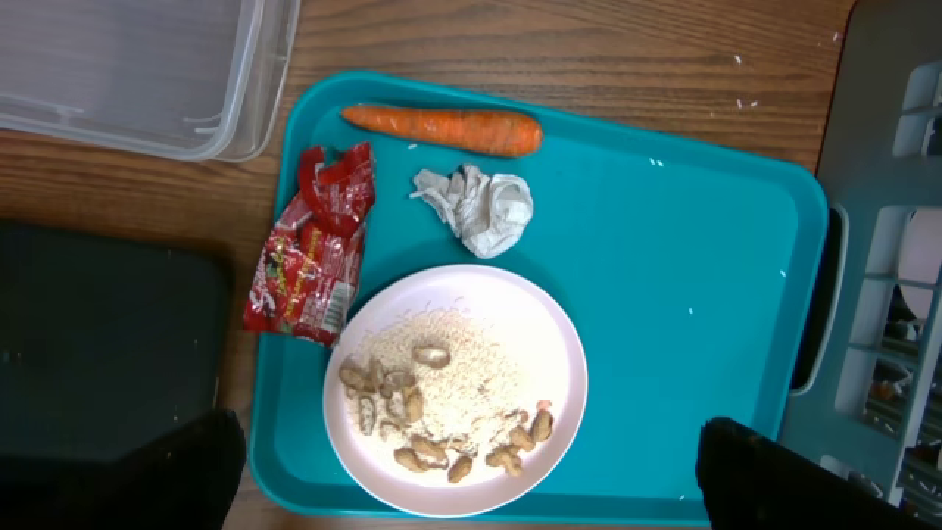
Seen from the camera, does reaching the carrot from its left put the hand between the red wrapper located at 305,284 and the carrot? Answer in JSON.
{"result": "yes"}
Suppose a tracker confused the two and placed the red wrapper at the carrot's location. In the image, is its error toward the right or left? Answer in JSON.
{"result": "right"}
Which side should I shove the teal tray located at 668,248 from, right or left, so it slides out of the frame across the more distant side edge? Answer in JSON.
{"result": "right"}
